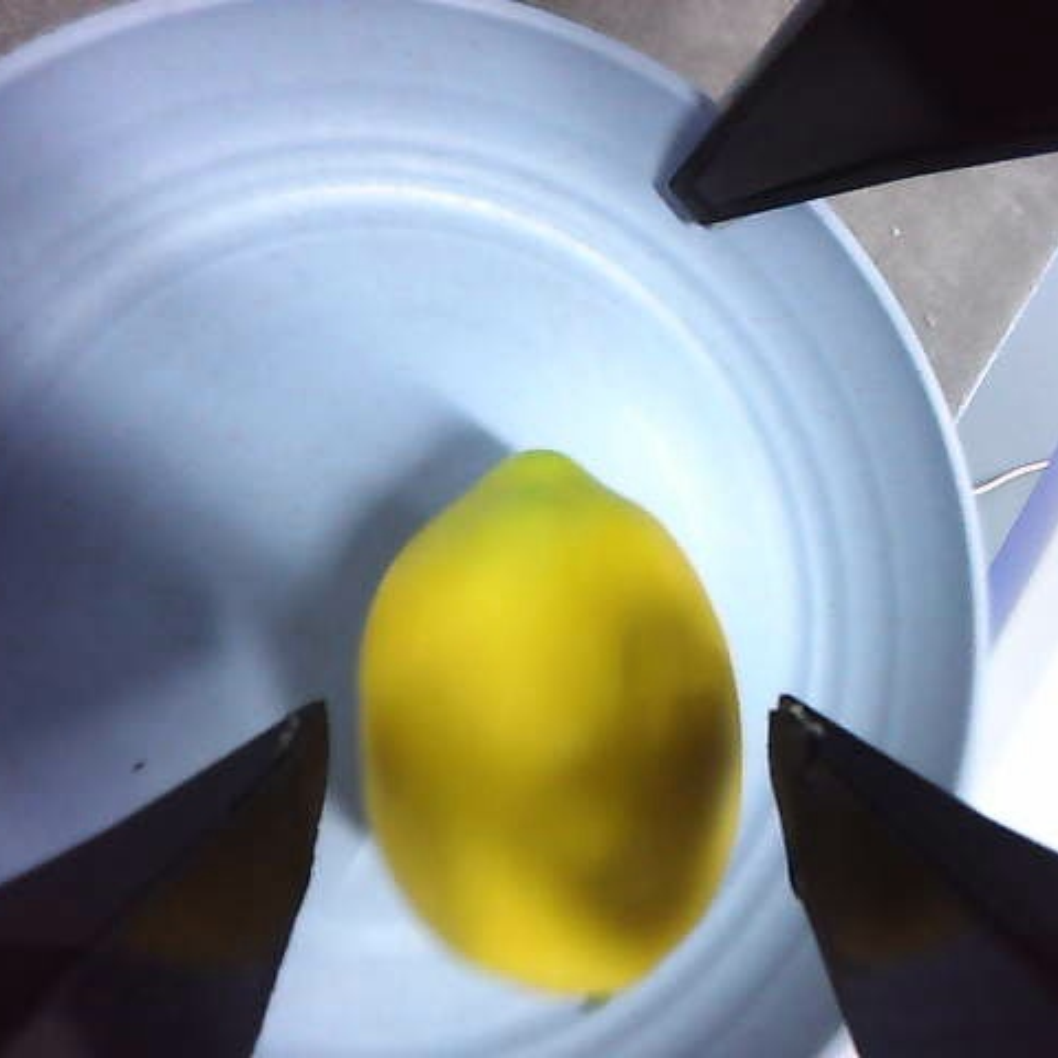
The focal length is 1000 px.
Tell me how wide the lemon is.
5.7 cm

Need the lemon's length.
8.3 cm

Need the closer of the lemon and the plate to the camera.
the lemon

